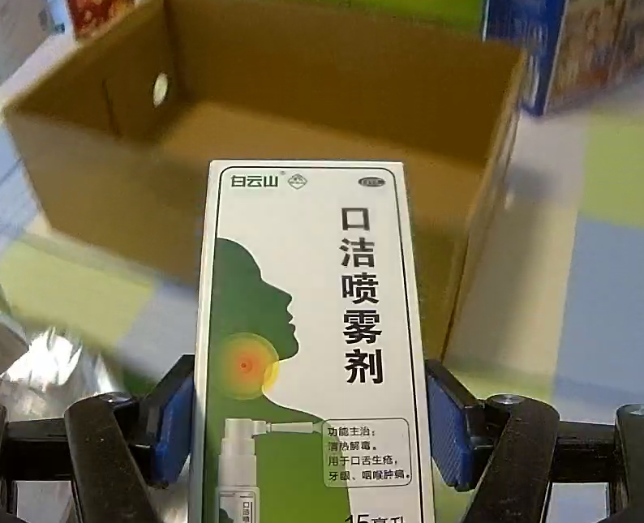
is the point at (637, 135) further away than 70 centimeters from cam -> No.
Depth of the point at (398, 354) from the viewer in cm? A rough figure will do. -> 13 centimeters.
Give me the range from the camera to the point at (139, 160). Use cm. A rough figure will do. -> 35 centimeters.
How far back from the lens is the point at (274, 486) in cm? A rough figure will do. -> 11 centimeters.
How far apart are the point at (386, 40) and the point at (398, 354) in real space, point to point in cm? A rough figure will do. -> 37 centimeters.
